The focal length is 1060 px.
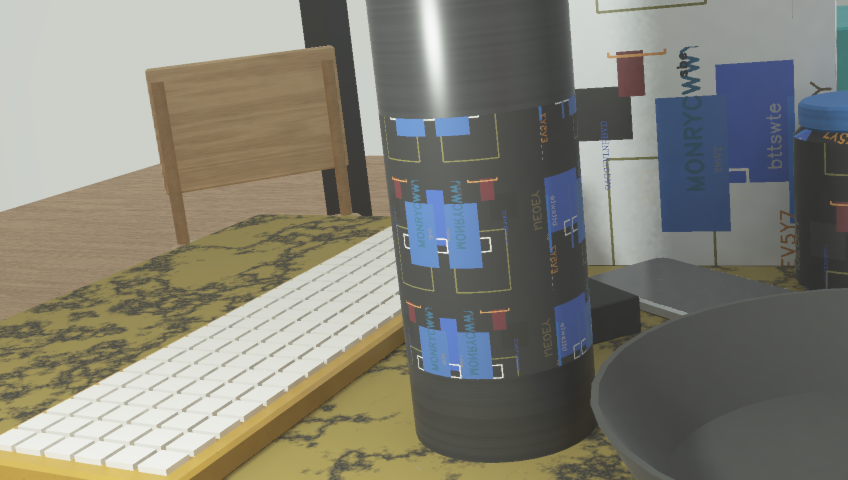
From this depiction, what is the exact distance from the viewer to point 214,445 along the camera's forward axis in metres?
0.49

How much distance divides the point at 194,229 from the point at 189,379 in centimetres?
420.8

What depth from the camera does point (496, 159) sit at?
0.44 metres

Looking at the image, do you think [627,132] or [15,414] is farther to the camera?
[627,132]

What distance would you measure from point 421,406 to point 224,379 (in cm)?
12.7

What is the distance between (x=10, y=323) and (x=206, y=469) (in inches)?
14.23

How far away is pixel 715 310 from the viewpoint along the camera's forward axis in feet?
1.66

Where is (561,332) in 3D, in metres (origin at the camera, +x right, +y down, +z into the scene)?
(0.060, 0.041, 0.467)

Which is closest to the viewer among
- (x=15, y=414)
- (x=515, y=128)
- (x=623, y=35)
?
(x=515, y=128)

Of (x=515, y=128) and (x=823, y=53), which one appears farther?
(x=823, y=53)

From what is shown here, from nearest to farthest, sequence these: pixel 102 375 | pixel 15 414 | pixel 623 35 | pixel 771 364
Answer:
1. pixel 771 364
2. pixel 15 414
3. pixel 102 375
4. pixel 623 35

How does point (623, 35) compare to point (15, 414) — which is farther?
point (623, 35)

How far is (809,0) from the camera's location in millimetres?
656

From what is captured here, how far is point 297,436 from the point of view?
1.717 ft

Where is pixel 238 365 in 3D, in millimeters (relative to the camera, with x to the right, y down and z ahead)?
(-101, 69, 582)

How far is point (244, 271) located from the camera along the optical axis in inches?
33.12

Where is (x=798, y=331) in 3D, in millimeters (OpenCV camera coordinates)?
(179, 44, 508)

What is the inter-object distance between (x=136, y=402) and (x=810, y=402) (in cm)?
32.9

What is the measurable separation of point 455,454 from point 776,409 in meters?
0.15

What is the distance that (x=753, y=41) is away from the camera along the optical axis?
67.4 centimetres

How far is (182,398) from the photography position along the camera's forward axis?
0.54 metres

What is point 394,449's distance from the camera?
1.632 feet

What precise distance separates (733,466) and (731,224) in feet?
0.99
